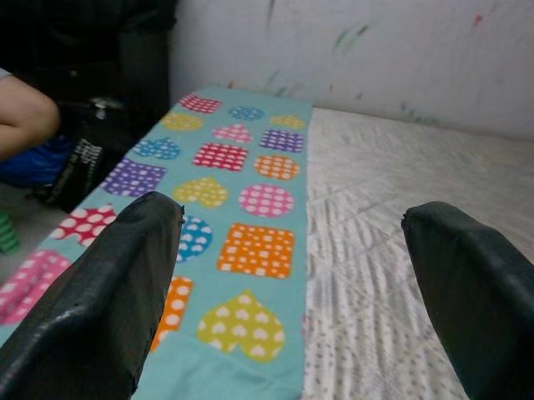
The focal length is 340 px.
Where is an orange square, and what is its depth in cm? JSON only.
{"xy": [254, 250], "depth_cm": 66.1}
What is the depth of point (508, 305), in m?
0.06
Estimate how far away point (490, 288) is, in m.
0.07
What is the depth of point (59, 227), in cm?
65.3
